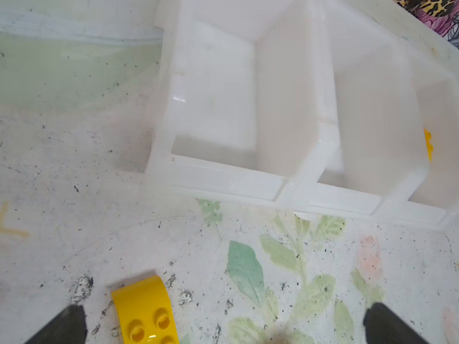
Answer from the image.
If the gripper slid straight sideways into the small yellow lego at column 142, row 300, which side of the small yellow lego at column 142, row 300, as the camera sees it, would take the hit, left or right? right
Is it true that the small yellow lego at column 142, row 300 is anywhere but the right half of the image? yes
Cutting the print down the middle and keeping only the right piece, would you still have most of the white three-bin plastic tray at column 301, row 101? yes
